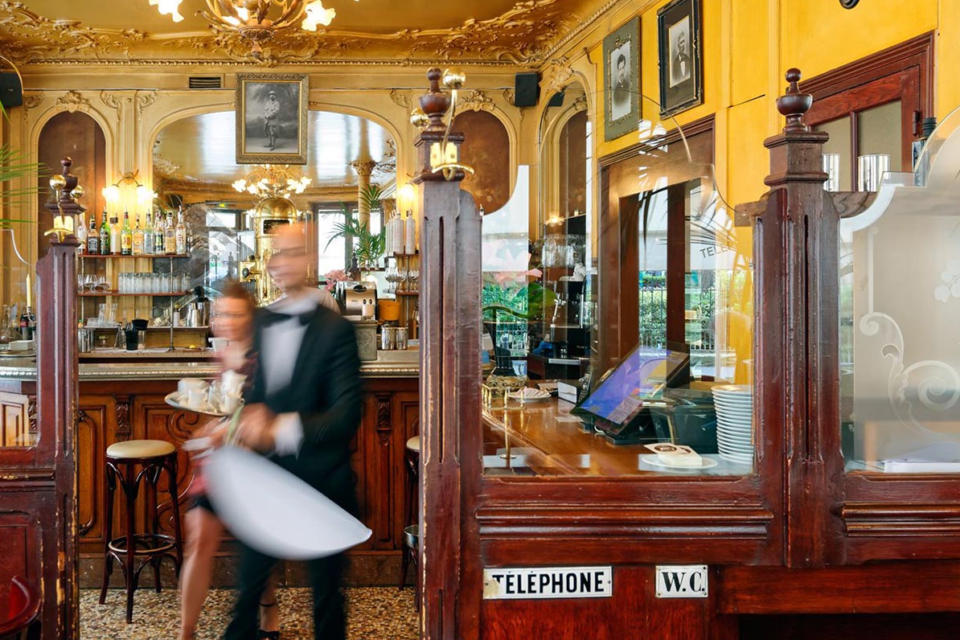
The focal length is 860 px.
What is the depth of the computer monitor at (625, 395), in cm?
246.7
